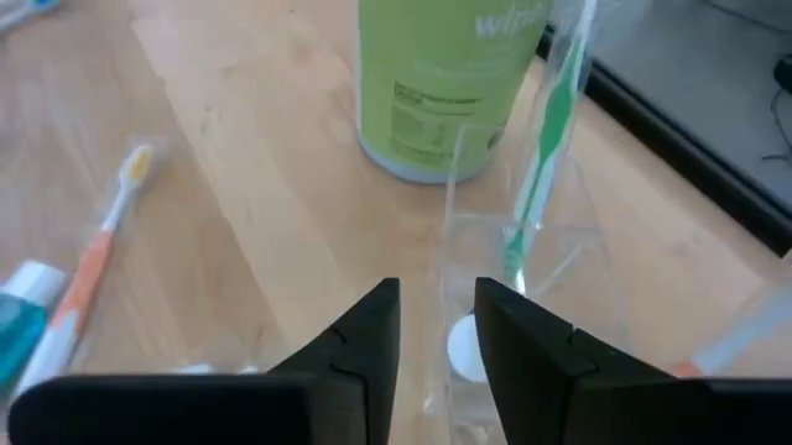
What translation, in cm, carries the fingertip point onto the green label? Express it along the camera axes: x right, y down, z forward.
(1.2, -10.0, 7.5)

